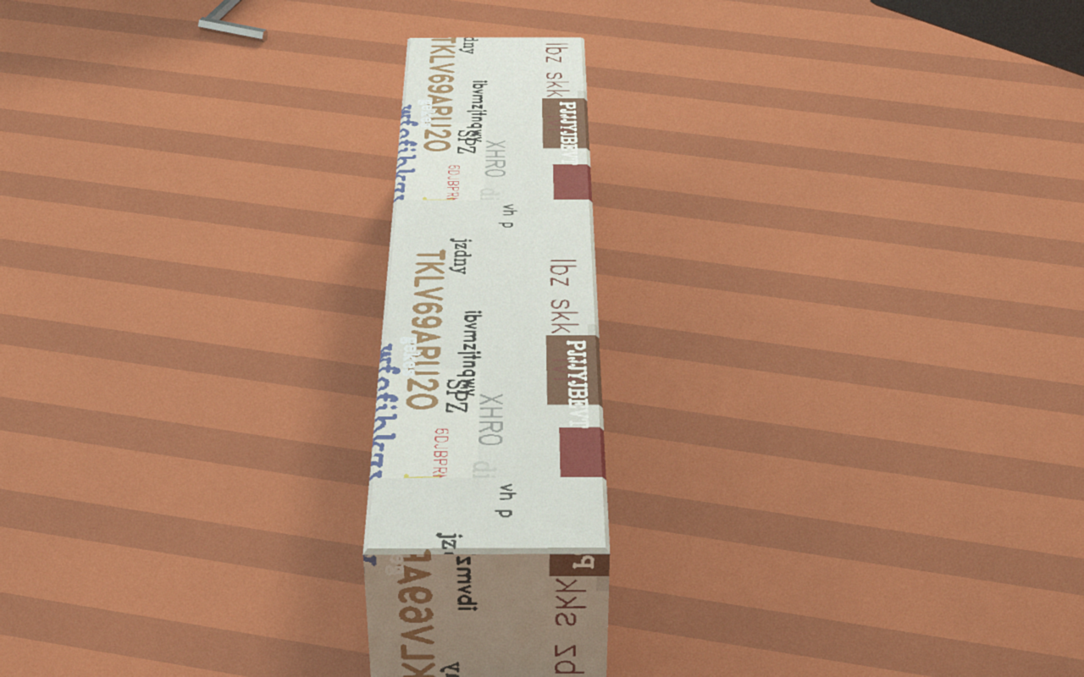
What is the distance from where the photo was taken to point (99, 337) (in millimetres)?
501

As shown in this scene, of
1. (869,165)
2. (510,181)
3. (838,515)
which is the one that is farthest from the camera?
(869,165)

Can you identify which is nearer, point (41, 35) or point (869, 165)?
point (869, 165)

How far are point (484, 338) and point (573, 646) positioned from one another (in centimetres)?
7.1

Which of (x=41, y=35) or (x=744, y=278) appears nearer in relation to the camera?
(x=744, y=278)

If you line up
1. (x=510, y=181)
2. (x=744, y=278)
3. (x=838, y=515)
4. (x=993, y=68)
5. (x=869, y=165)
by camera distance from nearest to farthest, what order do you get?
(x=838, y=515) → (x=510, y=181) → (x=744, y=278) → (x=869, y=165) → (x=993, y=68)

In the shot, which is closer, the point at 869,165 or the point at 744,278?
the point at 744,278

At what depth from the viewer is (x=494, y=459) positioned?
0.407 m

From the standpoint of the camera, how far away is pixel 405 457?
1.336 ft

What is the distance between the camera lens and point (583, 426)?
415 mm

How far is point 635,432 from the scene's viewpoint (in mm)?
473

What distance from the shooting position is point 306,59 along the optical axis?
0.607m

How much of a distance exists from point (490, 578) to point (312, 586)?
57 millimetres

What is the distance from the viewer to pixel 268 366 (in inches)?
19.36

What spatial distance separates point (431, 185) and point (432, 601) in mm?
124

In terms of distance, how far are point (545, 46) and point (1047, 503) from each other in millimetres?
174

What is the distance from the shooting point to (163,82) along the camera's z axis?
0.597 meters

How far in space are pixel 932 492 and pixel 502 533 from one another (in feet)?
0.371

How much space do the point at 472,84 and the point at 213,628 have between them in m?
0.163

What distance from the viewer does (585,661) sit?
0.403 metres

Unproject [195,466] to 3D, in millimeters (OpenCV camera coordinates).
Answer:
(-75, 28, 463)

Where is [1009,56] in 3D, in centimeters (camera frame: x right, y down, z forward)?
(13.4, -8.1, 61.0)

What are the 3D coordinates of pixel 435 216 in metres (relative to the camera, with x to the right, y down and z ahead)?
(-0.024, -0.027, 0.475)
